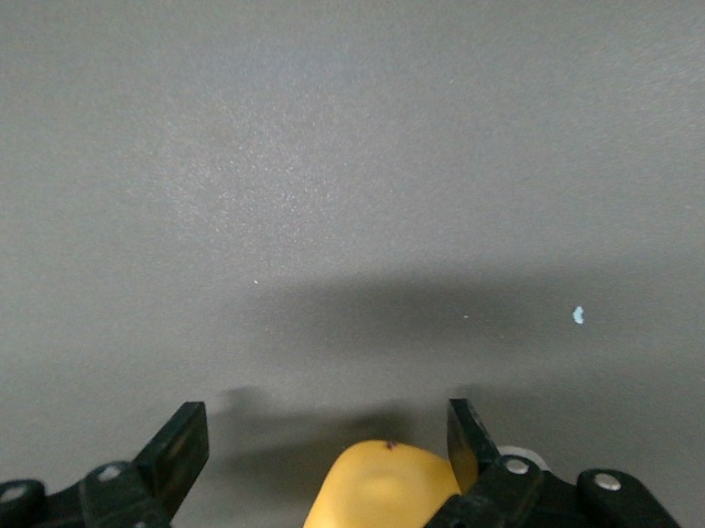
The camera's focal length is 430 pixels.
Prompt: For alignment with the potato seen at (x=384, y=484), how should the TCP move across and up or down in its own frame?
Response: right: 1.9 cm; down: 0.2 cm

Prompt: Compute the depth of the potato seen at (x=384, y=484) in camera coordinates.
Response: 13.2 cm

